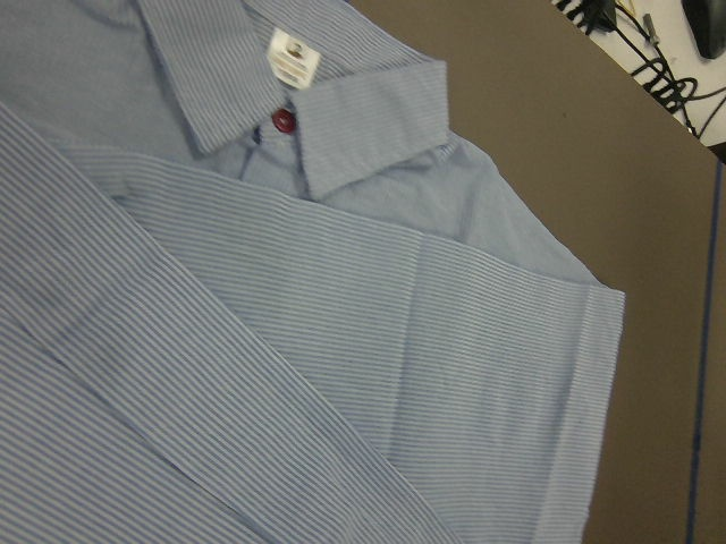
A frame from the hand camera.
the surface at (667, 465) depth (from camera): 40.9 centimeters
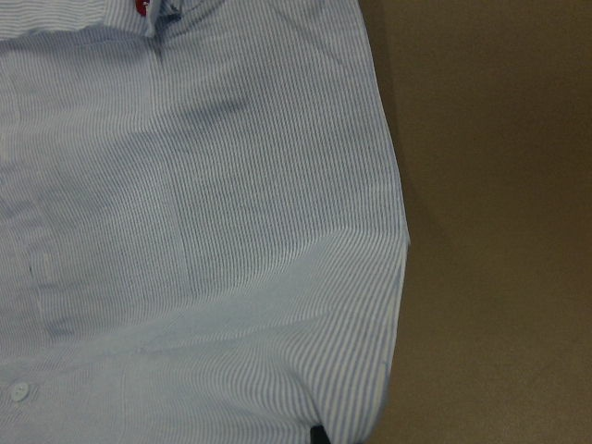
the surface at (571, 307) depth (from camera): 25.7 centimeters
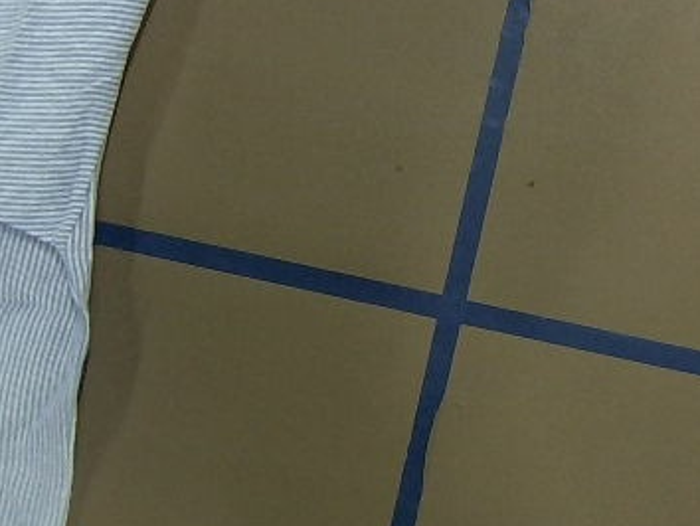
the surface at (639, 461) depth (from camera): 36.3 centimeters
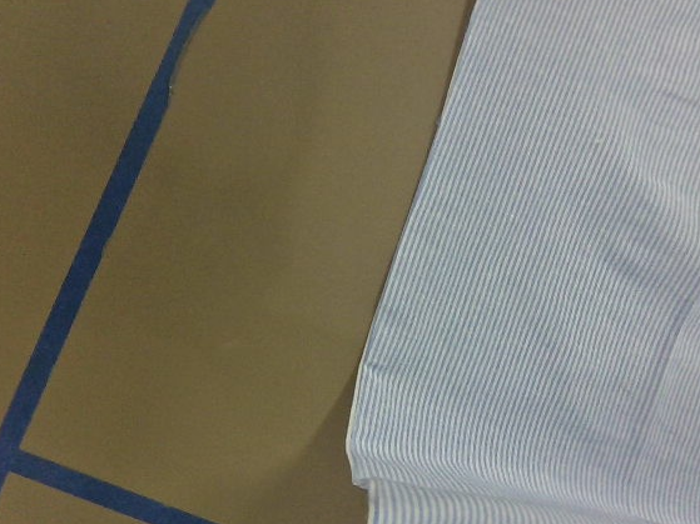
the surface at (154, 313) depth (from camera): 23.6 centimeters
